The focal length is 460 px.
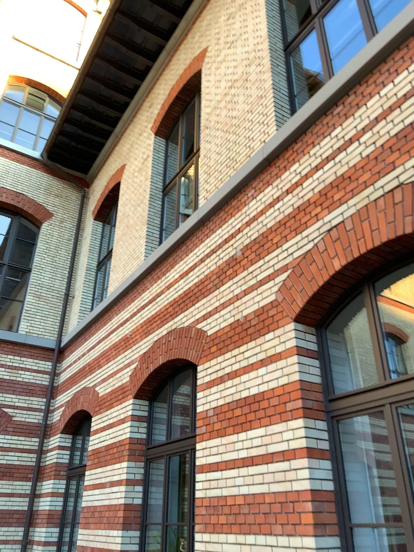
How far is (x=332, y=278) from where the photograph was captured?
3604 millimetres

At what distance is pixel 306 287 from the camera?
386 centimetres

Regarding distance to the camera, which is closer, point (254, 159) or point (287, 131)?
point (287, 131)

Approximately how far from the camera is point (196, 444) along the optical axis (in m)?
4.60

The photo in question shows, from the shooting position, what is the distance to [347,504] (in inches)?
134

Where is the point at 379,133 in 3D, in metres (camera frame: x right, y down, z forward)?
(1.37, -1.08, 3.61)

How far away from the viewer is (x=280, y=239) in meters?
4.37

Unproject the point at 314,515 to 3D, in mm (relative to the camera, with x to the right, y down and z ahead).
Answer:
(761, 1716, 3199)

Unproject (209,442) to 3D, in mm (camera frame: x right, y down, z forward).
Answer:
(29, 1674, 4453)

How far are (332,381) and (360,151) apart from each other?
1.92 m

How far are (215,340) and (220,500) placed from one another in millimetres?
1520

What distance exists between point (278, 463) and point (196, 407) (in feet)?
4.53

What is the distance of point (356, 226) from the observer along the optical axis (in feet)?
11.7

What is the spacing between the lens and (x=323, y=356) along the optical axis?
3736 mm

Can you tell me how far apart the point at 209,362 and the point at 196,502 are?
1.34 m

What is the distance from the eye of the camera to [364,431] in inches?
140

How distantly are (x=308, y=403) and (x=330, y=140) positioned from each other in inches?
90.1

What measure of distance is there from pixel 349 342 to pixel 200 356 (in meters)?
1.62

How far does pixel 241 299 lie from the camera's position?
466 cm
